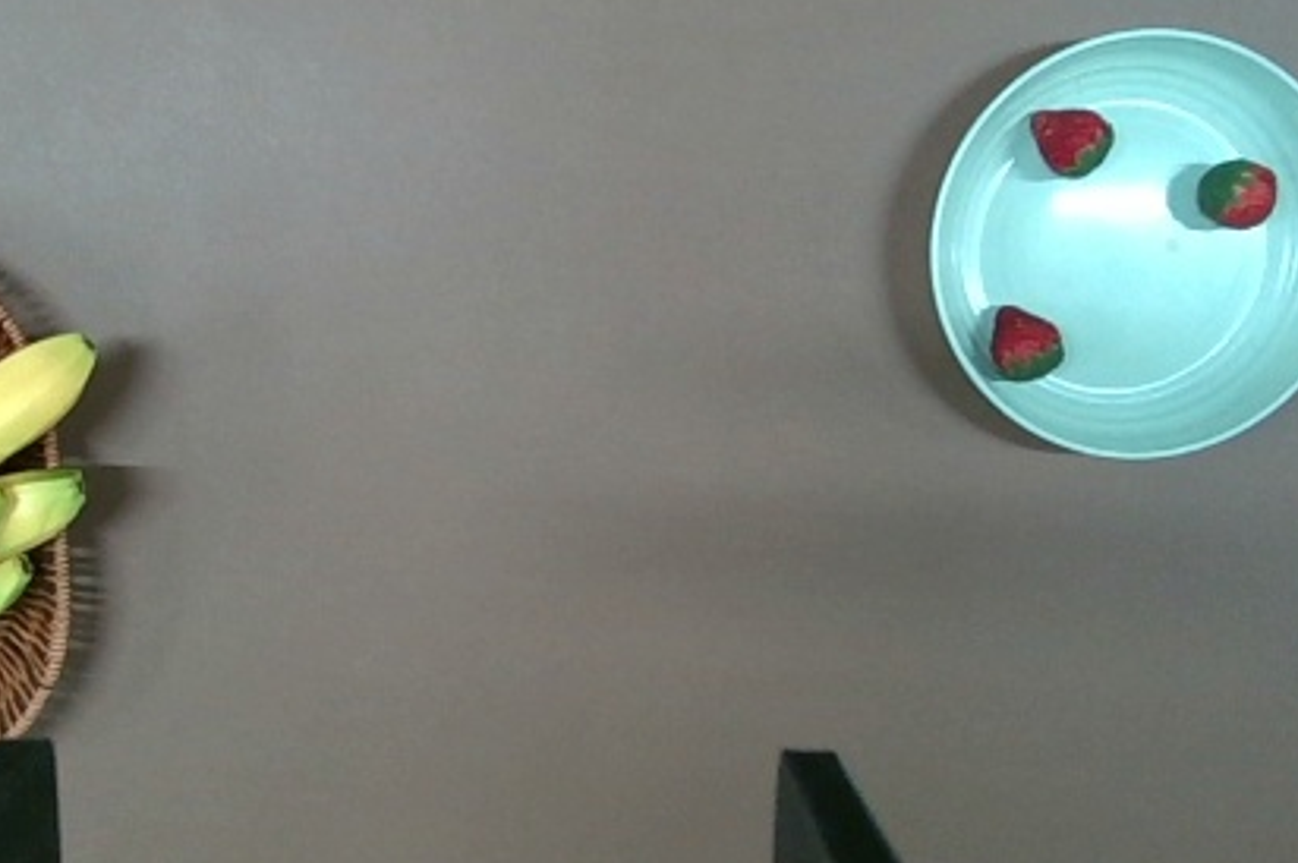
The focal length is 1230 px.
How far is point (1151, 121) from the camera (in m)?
0.575
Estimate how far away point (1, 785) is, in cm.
13.4
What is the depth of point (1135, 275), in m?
0.582
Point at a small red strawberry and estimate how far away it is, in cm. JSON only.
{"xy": [1236, 193], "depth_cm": 54.9}
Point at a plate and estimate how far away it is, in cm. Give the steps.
Location: (1195, 325)
Endpoints: (999, 96), (1293, 390)
Apparent size = √((1293 − 999)² + (390 − 96)²) = 416 px
Physical size ≈ 19.6 cm
Depth = focal length × physical size ÷ apparent size = 1230 × 19.6 ÷ 416 = 58.0 cm
